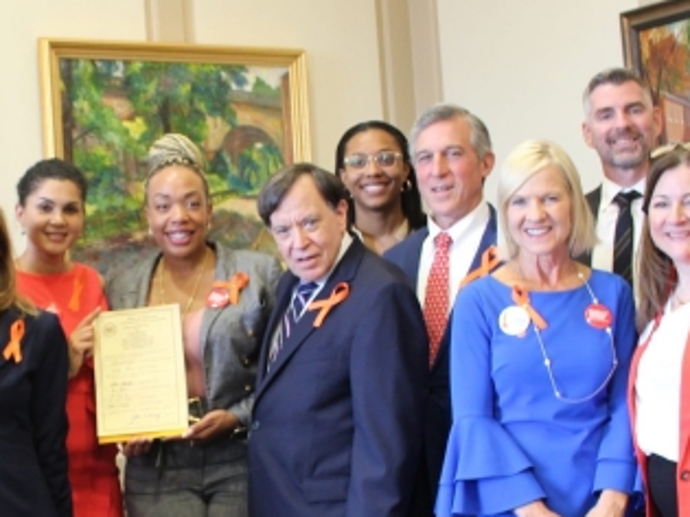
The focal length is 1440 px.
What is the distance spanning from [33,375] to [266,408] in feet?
1.81

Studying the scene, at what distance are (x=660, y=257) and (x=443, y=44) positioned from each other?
10.9 ft

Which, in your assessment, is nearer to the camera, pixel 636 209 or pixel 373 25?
pixel 636 209

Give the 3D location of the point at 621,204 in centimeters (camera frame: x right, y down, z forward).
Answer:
(75, -14, 420)

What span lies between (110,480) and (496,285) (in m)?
1.12

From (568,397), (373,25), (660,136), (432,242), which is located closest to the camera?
(568,397)

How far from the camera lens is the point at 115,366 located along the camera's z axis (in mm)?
3465

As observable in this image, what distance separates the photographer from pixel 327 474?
3.28 m

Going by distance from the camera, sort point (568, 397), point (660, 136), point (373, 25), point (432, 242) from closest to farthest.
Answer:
1. point (568, 397)
2. point (432, 242)
3. point (660, 136)
4. point (373, 25)

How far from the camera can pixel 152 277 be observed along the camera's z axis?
3797 millimetres

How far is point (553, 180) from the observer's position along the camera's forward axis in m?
3.24

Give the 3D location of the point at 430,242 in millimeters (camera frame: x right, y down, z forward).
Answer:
(213, -40, 3785)

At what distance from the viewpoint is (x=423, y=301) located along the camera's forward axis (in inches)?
146

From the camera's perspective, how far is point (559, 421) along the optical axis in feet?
10.4

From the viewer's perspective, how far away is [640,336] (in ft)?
10.8

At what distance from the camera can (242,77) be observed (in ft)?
20.2

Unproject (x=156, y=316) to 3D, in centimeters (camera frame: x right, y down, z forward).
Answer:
(-45, 14, 347)

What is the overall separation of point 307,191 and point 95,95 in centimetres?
260

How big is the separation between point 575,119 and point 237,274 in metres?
2.53

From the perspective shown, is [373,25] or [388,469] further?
[373,25]

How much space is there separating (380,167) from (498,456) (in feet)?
3.62

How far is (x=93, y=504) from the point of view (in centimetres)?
360
